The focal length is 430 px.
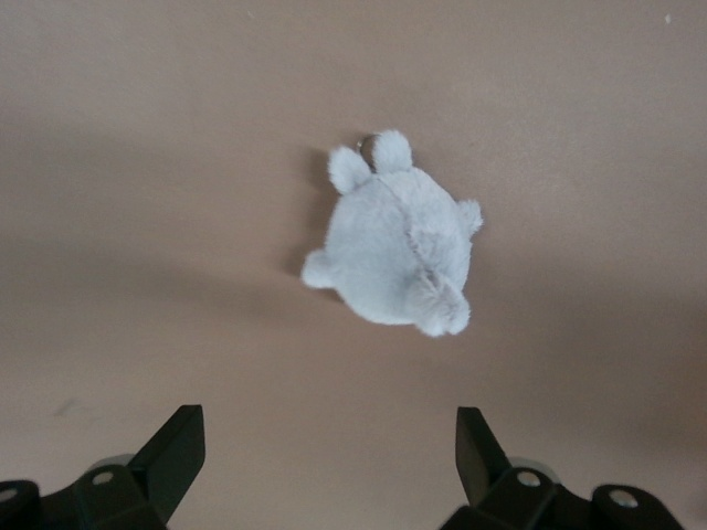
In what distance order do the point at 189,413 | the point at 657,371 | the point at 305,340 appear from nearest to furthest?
the point at 189,413 < the point at 305,340 < the point at 657,371

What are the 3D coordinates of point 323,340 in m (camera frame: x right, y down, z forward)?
(-0.025, 0.051, 0.311)

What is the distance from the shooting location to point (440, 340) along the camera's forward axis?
0.322m

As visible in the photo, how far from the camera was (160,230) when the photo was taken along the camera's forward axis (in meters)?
0.278

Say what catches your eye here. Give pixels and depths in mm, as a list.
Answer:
- grey plush toy (394,248): 238 mm

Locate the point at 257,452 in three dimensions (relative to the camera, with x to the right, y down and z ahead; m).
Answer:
(-0.077, 0.141, 0.330)

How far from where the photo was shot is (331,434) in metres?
0.333

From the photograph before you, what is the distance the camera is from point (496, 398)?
34.1 centimetres

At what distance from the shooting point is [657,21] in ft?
0.912

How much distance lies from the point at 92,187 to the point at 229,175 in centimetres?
8.5

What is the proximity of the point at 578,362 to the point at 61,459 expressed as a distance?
402mm

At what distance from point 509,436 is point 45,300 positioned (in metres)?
0.360

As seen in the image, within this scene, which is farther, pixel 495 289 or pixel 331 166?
pixel 495 289

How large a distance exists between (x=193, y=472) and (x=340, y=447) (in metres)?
0.212

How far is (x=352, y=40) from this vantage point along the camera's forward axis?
0.261 metres

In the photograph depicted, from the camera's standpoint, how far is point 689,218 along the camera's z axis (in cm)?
31.9

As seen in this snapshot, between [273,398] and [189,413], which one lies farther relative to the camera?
[273,398]

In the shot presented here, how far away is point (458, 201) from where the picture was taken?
0.957 feet
